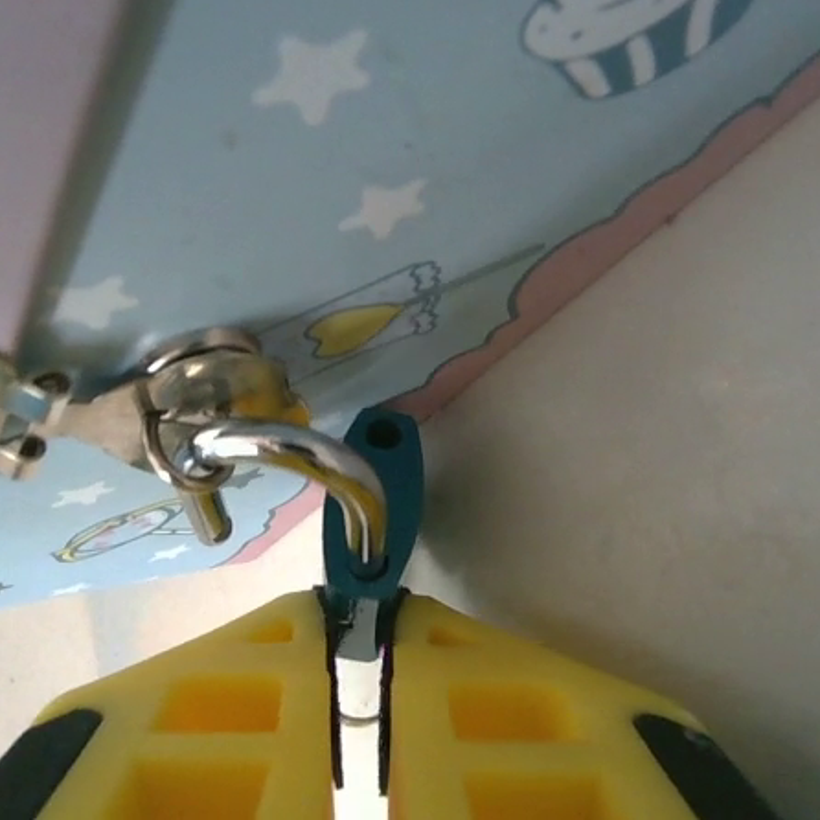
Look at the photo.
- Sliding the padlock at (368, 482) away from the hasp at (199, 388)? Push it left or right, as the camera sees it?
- Right
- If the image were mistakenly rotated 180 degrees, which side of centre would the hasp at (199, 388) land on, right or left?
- Right
